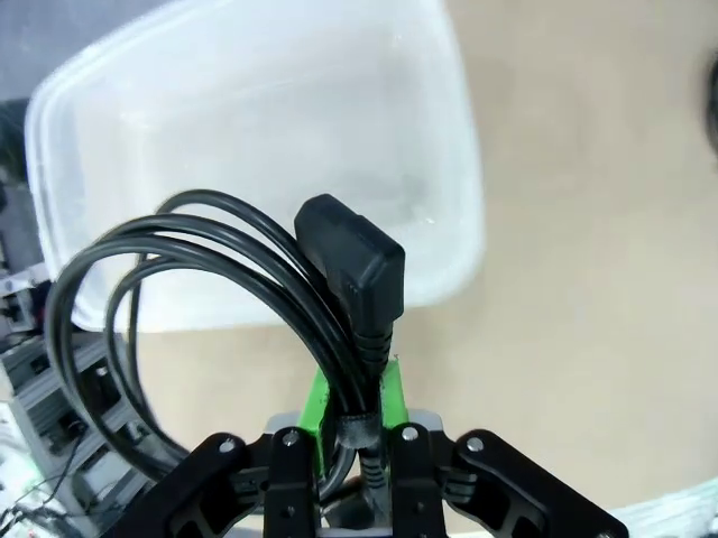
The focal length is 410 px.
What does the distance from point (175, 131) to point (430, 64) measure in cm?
24.7

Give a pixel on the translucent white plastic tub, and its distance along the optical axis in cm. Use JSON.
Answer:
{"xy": [282, 112], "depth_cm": 31.4}

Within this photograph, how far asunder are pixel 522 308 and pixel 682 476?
0.35 metres

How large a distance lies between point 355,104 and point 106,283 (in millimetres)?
264

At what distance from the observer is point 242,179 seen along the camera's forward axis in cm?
33.6

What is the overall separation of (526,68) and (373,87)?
12.7 centimetres

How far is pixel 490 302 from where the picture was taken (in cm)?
33.6

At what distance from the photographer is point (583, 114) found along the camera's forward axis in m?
0.28

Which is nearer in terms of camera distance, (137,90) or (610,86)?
(610,86)

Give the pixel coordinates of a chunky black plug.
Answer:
(350, 263)

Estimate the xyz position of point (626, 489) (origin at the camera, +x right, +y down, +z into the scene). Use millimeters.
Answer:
(325, 258, 366)

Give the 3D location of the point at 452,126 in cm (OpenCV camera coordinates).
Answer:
(5.0, -8.0, 20.2)

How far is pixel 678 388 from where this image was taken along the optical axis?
1.056 feet

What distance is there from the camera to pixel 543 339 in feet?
1.10

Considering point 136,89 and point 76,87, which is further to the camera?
point 136,89

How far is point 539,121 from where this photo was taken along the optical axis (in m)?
0.29

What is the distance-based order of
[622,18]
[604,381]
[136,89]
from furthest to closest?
[604,381] → [136,89] → [622,18]

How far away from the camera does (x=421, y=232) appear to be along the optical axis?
318 mm

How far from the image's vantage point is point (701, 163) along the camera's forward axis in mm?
263
